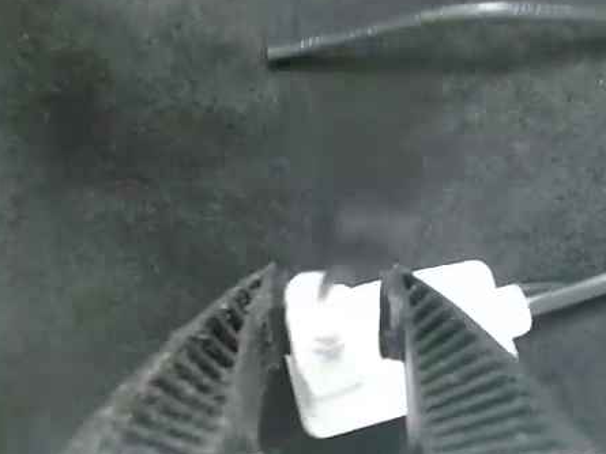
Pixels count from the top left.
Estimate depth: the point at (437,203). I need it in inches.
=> 6.1
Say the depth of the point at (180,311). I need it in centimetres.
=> 15.1
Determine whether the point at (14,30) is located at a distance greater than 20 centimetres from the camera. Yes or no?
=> No.
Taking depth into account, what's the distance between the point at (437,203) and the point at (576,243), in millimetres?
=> 37
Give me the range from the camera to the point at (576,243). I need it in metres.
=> 0.154
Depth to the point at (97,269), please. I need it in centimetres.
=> 15.2
